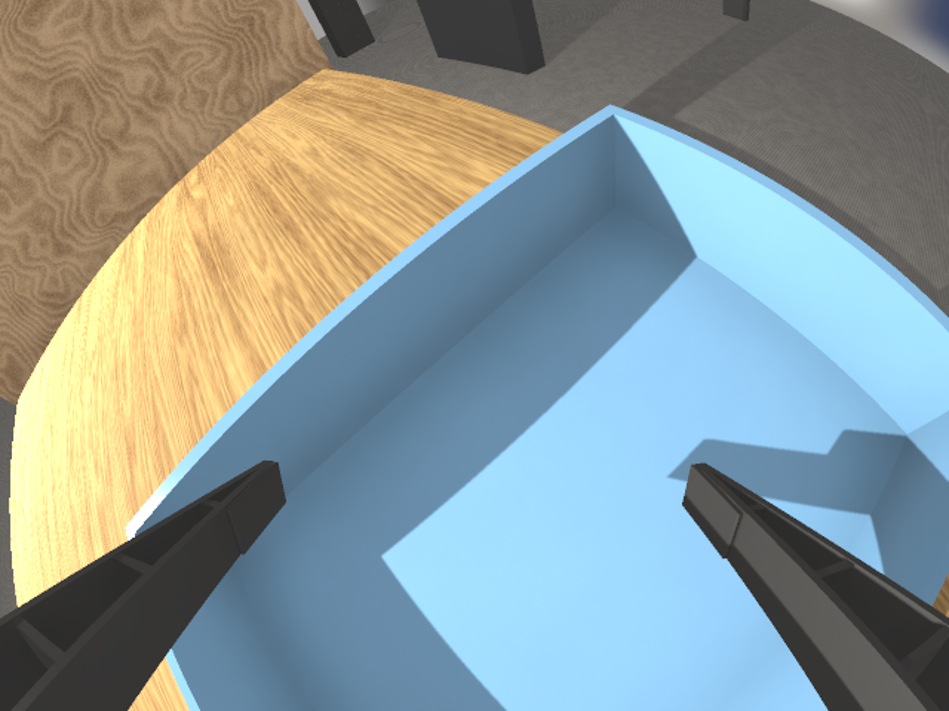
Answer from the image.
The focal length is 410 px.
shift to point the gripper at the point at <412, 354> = left: 1.2 inches and up: 0.8 inches
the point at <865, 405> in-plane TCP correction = right: 6.6 inches and up: 0.3 inches
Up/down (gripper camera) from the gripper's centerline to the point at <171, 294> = up
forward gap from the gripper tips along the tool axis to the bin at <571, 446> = 2.1 inches
